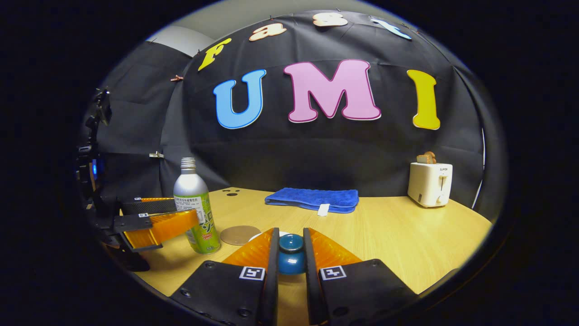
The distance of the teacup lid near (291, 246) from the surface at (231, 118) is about 29.6 in.
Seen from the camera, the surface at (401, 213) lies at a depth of 12.3 in.
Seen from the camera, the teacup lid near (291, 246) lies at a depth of 4.2 in.
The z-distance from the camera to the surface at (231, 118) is 26.9 in.
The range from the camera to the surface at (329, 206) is 17.3 in.
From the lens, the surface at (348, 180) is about 21.7 in away.
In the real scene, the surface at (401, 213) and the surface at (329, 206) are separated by 9.3 in, point to point.
